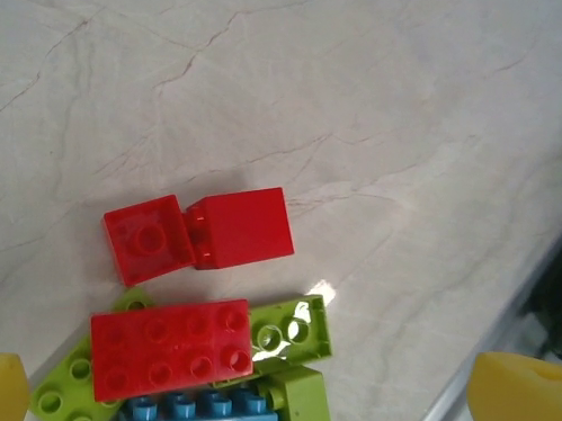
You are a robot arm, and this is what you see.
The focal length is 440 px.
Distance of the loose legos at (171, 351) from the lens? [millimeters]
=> 170 mm
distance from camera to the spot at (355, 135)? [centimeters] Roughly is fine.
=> 27 cm
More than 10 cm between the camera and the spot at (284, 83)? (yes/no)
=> yes
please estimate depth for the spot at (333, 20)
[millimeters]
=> 274 mm
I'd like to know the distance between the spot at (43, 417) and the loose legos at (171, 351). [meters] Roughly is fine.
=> 0.06 m
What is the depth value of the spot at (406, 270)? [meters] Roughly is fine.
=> 0.27 m
